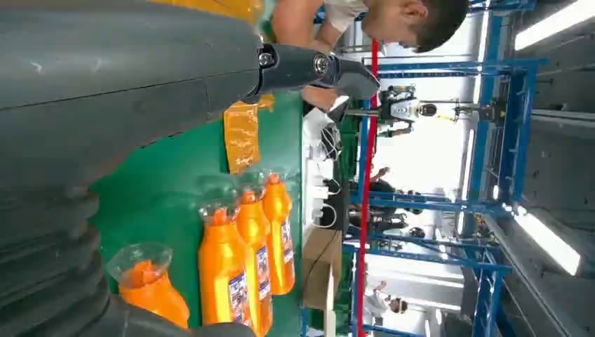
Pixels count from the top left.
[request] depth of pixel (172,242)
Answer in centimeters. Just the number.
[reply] 40.1
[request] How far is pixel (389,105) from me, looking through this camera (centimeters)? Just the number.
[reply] 369.2
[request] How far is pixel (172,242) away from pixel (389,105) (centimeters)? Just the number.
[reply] 363.2
